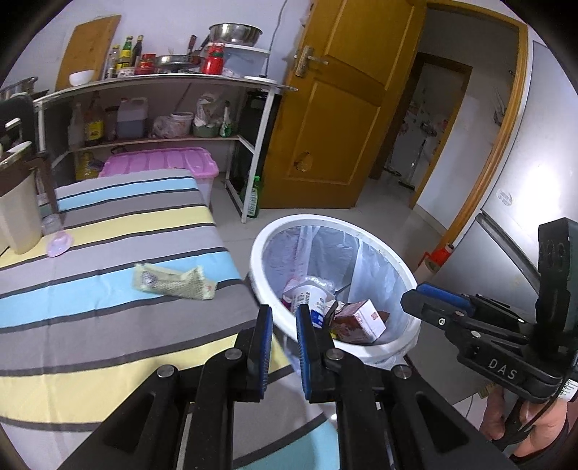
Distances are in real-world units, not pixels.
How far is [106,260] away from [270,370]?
20.8 centimetres

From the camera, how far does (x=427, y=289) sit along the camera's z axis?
0.165 m

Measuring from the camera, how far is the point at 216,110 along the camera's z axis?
0.922m

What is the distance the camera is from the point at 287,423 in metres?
0.131

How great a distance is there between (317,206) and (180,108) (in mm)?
1097

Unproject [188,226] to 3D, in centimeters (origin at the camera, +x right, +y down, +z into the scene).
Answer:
(-12.7, -3.4, 26.8)

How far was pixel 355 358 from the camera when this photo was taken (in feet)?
0.245

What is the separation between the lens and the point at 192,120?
93.8cm

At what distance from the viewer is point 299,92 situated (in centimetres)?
89.5

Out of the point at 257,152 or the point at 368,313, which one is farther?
the point at 257,152

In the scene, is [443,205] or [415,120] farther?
[415,120]

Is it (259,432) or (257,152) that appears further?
(257,152)

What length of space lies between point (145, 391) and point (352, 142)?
1.482m

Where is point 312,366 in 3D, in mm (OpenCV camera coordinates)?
(10, 42, 74)

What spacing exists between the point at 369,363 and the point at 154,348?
198 millimetres

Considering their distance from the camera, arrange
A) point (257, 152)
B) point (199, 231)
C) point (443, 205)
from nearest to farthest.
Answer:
1. point (199, 231)
2. point (257, 152)
3. point (443, 205)

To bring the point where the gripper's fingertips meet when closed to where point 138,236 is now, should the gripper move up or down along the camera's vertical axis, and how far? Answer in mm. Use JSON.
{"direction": "up", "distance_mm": 54}

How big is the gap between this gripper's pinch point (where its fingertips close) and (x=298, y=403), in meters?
0.086

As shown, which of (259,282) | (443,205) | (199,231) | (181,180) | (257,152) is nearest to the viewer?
(259,282)

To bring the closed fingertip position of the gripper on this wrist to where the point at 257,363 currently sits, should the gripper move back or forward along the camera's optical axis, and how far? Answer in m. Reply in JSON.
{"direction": "back", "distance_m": 0.054}

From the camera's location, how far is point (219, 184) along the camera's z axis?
1.415 m

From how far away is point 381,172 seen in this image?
2693 millimetres

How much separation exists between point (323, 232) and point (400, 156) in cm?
323.7

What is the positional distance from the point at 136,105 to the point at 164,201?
0.914m

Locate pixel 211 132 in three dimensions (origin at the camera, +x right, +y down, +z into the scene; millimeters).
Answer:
(-387, -626, 985)

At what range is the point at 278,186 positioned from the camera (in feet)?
4.137

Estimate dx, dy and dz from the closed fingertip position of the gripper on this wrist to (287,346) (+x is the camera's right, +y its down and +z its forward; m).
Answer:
(0.001, 0.059, 0.077)
